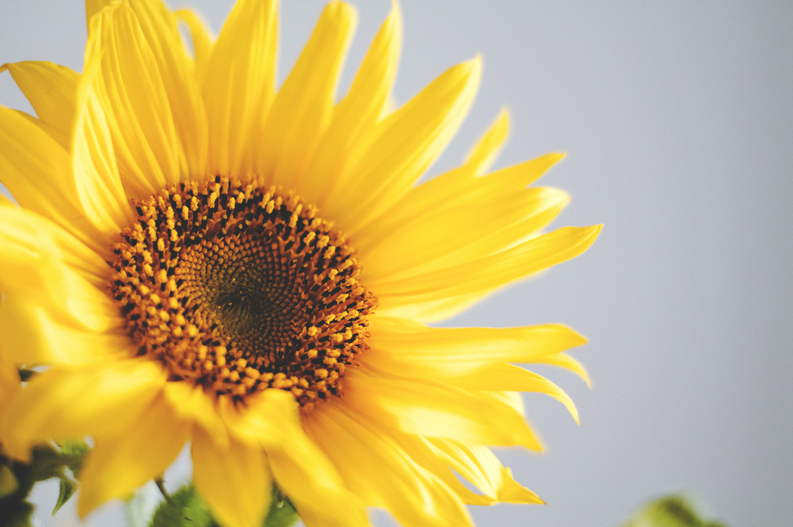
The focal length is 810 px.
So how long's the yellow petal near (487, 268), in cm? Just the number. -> 5.1
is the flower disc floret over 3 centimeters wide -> yes
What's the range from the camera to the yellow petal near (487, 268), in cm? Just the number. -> 18.2
